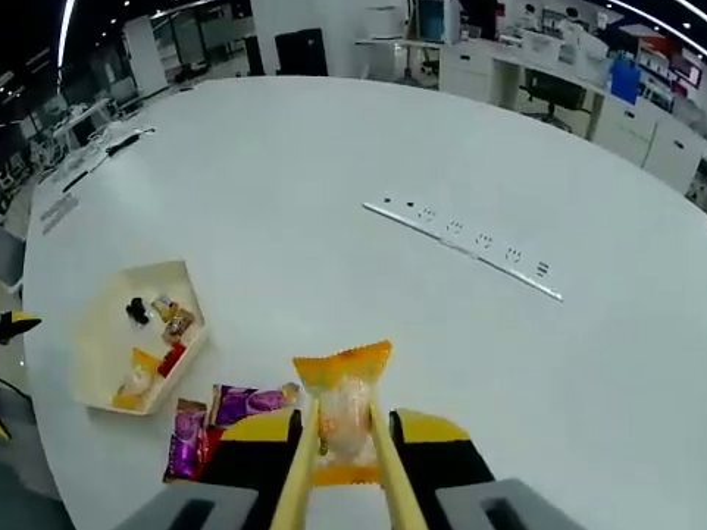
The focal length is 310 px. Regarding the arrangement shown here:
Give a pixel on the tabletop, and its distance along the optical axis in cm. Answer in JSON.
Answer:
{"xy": [324, 185], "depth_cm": 48.2}

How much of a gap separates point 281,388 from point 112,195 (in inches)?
26.92

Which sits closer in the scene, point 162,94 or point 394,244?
point 394,244

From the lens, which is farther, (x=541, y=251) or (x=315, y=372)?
(x=541, y=251)

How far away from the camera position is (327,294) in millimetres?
335

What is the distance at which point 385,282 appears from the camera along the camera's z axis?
34.0 cm

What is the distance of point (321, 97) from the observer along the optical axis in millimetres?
832

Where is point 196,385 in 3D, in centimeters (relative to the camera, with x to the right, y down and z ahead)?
(-15.9, 12.1, 26.6)

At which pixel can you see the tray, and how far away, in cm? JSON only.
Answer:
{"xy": [103, 347], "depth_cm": 29.0}

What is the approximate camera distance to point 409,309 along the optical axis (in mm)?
314

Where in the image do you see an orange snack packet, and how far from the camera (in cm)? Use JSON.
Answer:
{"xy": [343, 405], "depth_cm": 11.7}

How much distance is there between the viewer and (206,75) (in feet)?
15.104

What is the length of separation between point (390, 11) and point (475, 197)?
7.749 feet

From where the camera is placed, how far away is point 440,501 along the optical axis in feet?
0.176

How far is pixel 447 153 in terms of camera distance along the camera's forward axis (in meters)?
0.536

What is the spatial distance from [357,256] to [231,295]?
0.158m

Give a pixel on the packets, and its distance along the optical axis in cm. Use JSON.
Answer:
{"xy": [228, 413], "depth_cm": 23.7}

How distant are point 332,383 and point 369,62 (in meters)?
3.124

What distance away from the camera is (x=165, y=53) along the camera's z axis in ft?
13.797

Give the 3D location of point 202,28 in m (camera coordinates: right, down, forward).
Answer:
(-2.887, -4.633, 4.142)

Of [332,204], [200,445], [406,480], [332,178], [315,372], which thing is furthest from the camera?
[332,178]
